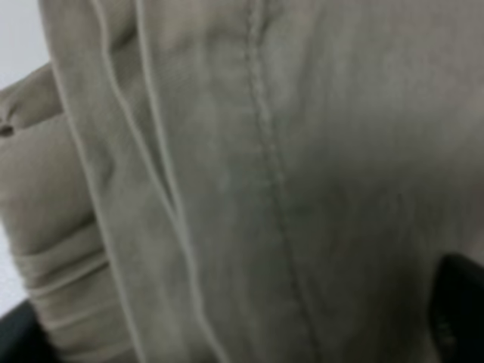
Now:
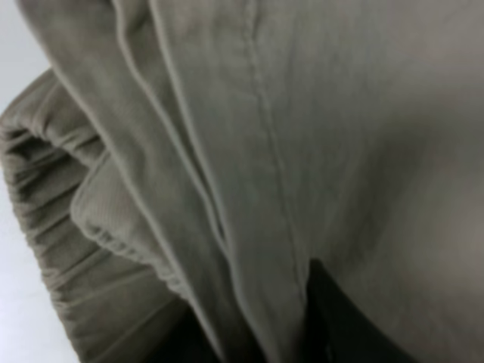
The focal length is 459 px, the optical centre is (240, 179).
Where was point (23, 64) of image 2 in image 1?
out of view
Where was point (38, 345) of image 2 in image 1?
out of view
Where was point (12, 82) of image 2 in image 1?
out of view
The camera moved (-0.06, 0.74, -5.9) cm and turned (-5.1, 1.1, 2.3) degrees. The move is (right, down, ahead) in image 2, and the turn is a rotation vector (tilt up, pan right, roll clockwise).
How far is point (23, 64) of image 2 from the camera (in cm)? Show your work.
Match in image 1: out of view, so can't triangulate
Estimated depth ≈ 17.5 cm
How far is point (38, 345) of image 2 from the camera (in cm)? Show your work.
Match in image 1: out of view, so can't triangulate
Estimated depth ≈ 17.0 cm
